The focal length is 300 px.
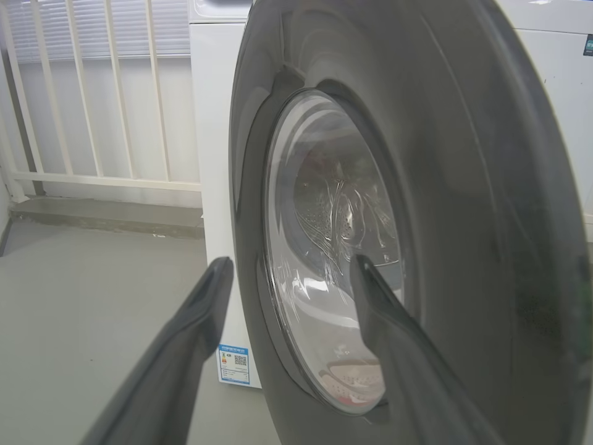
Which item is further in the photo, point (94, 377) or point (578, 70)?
point (94, 377)

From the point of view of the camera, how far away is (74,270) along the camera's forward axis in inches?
41.59

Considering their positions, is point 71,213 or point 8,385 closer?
point 8,385

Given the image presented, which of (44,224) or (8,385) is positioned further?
(44,224)

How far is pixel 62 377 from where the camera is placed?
2.187 ft

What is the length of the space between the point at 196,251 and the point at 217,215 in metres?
0.745

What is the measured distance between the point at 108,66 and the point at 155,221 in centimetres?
61.7

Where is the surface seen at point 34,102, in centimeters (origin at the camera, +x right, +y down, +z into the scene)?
(-106.5, -48.7, 114.1)

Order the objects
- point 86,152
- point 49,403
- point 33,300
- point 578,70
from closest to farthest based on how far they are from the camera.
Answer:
1. point 578,70
2. point 49,403
3. point 33,300
4. point 86,152

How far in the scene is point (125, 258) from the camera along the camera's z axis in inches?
44.89

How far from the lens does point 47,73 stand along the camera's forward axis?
1081 mm

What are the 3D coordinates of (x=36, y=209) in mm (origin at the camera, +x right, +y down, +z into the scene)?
(-1189, -60, 1309)

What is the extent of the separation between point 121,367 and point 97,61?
41.55 inches

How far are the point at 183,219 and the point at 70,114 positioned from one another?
0.622 meters

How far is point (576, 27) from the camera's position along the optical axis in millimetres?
349

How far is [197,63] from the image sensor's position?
1.352ft

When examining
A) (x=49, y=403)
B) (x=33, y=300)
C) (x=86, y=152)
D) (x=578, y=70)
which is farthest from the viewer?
(x=86, y=152)

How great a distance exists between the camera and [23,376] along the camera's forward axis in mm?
658

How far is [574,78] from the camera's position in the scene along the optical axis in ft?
1.194

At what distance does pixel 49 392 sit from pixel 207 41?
791 mm

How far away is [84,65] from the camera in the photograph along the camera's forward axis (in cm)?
106.0

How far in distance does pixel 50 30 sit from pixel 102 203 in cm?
72.1

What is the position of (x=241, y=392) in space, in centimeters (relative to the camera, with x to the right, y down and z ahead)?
(-12.0, 37.5, 66.2)
